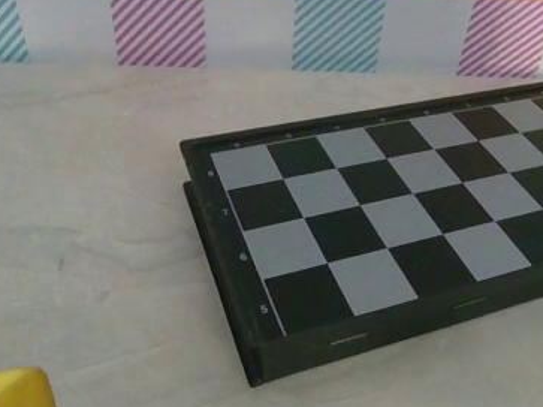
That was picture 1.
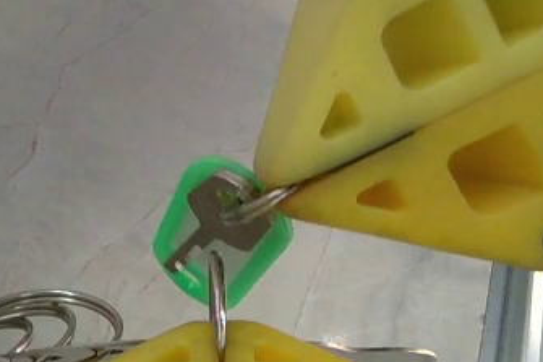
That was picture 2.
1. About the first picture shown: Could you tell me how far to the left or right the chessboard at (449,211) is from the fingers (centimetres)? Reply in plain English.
Around 9.4 centimetres right.
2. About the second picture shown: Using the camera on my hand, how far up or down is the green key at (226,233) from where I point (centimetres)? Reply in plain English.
Approximately 1.5 centimetres up.
